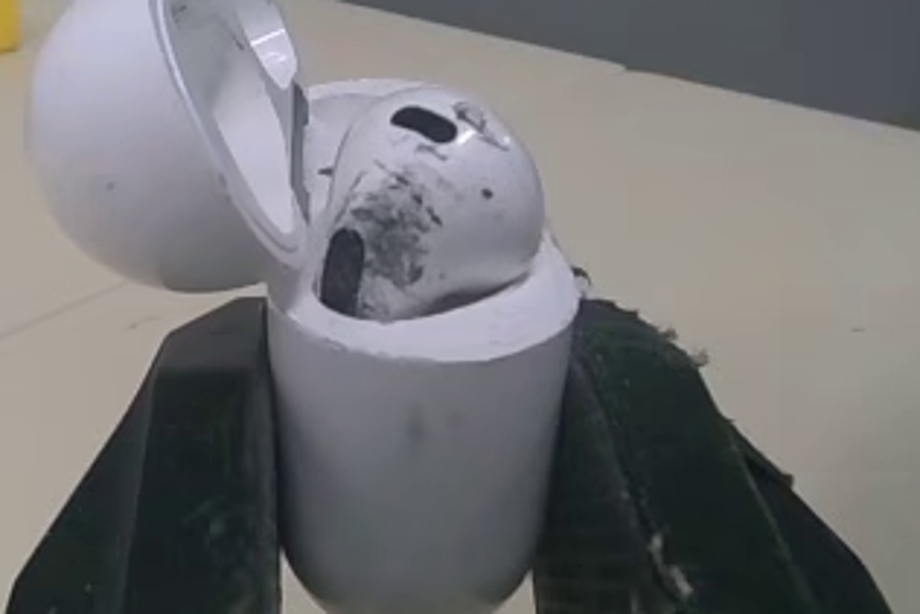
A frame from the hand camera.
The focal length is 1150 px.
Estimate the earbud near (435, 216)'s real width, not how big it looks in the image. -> 1.4 centimetres
